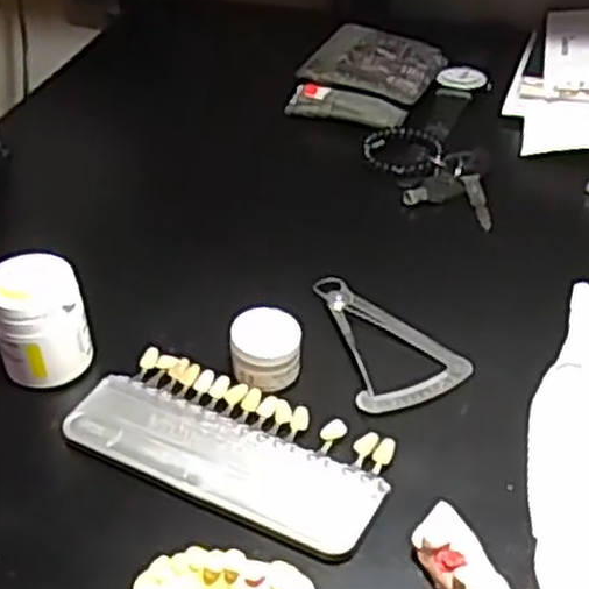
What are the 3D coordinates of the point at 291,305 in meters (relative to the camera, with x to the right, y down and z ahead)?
(-0.002, 0.006, 0.484)

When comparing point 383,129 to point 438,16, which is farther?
point 438,16

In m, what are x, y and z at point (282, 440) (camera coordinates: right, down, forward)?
(-0.006, 0.066, 0.406)

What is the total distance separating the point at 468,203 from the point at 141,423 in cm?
25.6

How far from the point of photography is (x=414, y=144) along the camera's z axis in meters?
0.604

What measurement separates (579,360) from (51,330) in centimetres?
24.6

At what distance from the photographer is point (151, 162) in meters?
0.890

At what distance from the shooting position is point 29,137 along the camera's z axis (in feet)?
2.700

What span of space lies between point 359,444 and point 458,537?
0.066 meters

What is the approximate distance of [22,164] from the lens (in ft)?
2.706

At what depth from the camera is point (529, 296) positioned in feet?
1.604

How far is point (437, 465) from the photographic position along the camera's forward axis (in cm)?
39.8

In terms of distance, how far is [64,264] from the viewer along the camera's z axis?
1.428ft

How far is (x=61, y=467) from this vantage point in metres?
0.401

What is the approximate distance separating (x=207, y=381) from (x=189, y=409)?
0.062ft

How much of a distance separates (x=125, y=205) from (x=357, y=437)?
0.539m

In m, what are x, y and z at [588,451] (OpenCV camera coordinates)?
(0.126, 0.067, 0.390)

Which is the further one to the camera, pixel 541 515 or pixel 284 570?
pixel 541 515

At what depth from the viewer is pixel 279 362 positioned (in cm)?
42.8

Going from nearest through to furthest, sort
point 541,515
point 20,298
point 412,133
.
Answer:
point 541,515 < point 20,298 < point 412,133

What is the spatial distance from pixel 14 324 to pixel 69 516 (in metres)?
0.097

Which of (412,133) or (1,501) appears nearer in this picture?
(1,501)

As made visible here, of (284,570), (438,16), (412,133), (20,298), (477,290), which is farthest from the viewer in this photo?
(438,16)
